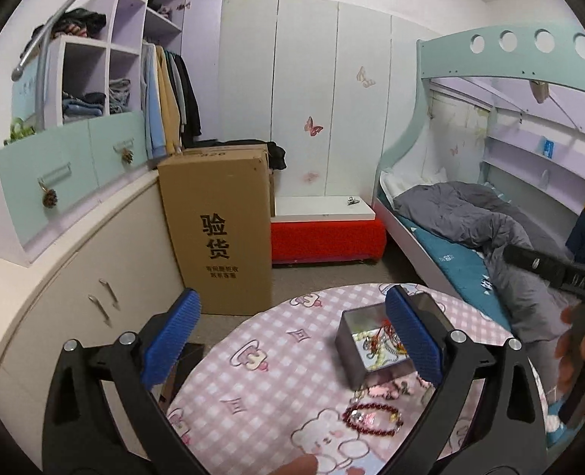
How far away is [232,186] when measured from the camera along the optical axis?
2.752ft

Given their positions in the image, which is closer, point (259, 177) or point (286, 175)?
point (259, 177)

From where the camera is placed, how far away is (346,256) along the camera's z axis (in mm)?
1504

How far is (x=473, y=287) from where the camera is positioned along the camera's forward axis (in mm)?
757

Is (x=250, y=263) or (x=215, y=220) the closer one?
(x=215, y=220)

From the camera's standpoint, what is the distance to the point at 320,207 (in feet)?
4.849

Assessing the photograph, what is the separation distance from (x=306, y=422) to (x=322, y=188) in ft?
5.008

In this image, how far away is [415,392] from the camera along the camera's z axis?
0.230 m

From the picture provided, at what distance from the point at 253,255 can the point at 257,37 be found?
51.61 inches

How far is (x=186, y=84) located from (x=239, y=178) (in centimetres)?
74.2

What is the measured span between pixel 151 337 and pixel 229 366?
252 mm

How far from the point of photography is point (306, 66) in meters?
1.175

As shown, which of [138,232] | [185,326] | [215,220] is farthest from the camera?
[215,220]

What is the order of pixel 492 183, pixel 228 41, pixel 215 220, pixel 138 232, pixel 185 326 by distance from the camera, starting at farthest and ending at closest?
pixel 492 183 > pixel 228 41 > pixel 215 220 > pixel 138 232 > pixel 185 326

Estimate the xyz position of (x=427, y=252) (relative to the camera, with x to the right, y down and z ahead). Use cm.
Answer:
(66.8, 8.1, 102.4)

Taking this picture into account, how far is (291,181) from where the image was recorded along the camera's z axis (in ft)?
5.173

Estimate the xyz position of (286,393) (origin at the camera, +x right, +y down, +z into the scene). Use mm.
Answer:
(-8, 197, 247)

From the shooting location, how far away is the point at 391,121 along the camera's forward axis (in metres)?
1.383

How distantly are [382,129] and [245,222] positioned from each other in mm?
1161

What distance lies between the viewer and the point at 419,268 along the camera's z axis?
1100 mm

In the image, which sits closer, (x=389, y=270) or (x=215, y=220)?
(x=215, y=220)

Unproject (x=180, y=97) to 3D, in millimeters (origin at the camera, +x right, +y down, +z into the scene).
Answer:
(-583, -714, 949)

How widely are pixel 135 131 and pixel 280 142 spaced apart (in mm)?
930
